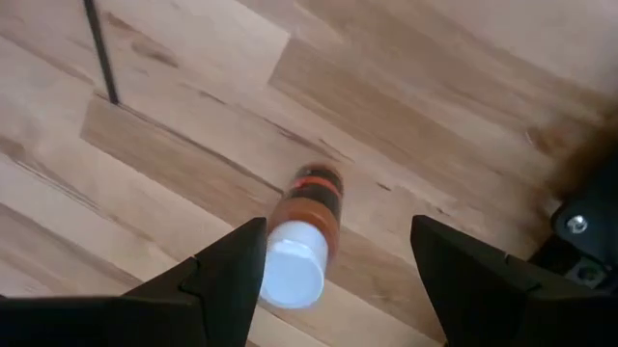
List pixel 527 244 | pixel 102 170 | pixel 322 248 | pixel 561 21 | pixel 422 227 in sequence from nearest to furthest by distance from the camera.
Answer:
1. pixel 422 227
2. pixel 322 248
3. pixel 561 21
4. pixel 527 244
5. pixel 102 170

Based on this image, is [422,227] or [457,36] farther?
[457,36]

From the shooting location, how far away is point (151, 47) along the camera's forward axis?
7.62 inches

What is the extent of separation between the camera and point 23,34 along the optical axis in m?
0.20

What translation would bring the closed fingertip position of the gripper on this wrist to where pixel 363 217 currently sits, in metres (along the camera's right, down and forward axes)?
(0.021, 0.011, 0.099)

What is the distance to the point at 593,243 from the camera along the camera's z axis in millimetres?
172

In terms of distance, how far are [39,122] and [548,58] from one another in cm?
32.8

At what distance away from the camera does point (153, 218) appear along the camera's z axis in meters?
0.23

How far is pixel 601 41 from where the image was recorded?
0.16m

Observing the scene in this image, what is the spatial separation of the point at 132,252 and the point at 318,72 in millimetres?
199

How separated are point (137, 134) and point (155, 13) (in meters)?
0.08

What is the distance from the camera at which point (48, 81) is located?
0.21 metres

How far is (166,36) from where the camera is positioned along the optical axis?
19.0 cm

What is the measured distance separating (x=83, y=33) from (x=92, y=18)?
12 mm

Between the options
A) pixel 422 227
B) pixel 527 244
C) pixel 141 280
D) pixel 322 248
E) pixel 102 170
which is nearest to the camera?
pixel 422 227

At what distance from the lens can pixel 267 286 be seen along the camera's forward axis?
125mm

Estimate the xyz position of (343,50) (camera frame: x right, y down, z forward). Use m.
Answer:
(0.016, -0.070, 0.179)

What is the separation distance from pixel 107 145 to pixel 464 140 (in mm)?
237

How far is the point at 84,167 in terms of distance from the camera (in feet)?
0.75

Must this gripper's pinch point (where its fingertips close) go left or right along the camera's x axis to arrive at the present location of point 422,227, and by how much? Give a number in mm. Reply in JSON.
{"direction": "right", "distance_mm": 23}

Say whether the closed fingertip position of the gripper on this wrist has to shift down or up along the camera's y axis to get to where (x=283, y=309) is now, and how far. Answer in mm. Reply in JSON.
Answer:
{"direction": "down", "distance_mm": 87}

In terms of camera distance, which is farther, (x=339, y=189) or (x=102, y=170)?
(x=102, y=170)

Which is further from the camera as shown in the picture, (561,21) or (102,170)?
(102,170)

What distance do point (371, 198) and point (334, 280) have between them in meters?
0.07

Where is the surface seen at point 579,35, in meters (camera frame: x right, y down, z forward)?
(0.136, -0.071, 0.160)

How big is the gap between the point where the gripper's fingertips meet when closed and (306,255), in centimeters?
2.2

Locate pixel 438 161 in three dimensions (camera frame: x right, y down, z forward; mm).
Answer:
(75, -7, 190)
